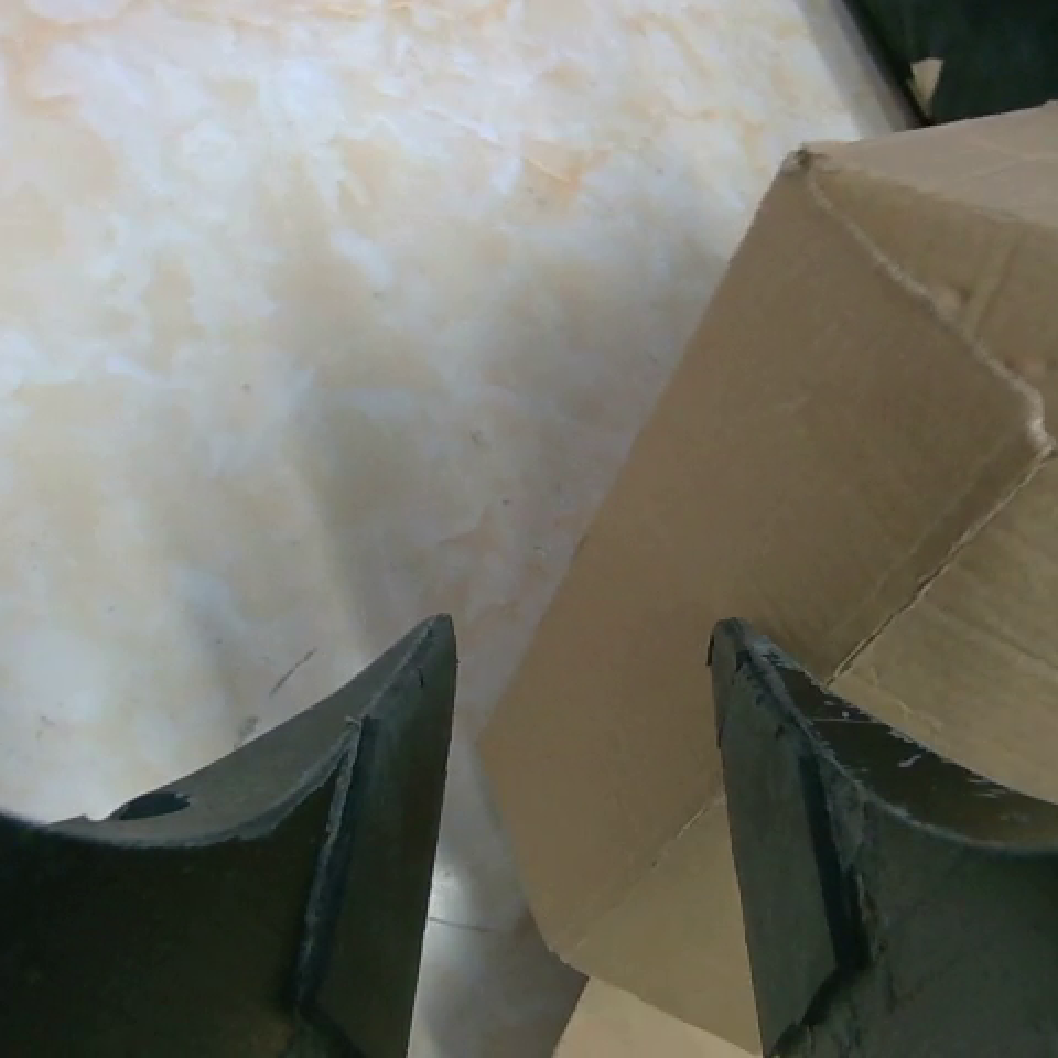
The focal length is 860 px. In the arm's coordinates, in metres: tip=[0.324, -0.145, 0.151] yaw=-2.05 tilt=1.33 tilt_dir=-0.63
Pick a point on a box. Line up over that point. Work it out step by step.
Box: at (865, 474)
Spot straight below the gripper: (351, 751)
Gap right in the picture ≈ 0.022 m
Gap up in the picture ≈ 0.019 m
Picture right, in the arm's axes = (cos(yaw), sin(yaw)) = (cos(-2.05), sin(-2.05)) = (-0.461, -0.887)
Picture up, in the arm's axes = (-sin(yaw), cos(yaw)) = (0.887, -0.461)
Move = gap right × picture right + gap up × picture up = 0.022 × (-0.461, -0.887) + 0.019 × (0.887, -0.461) = (0.007, -0.028) m
New position = tip + move = (0.324, -0.145) + (0.007, -0.028) = (0.331, -0.173) m
Length of the move = √(0.007² + (-0.028)²) = 0.029 m
Lined up already (within 0.02 m)? 0.029 ≥ 0.02, so no
